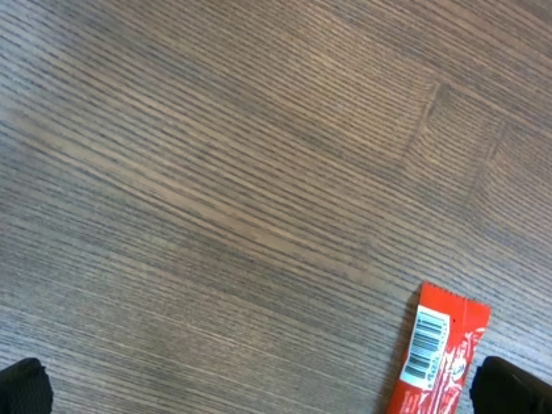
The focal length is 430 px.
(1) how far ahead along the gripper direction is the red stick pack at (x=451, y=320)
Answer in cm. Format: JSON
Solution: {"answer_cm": 7.7}
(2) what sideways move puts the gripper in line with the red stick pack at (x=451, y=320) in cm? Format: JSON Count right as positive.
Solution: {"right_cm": 8.1}
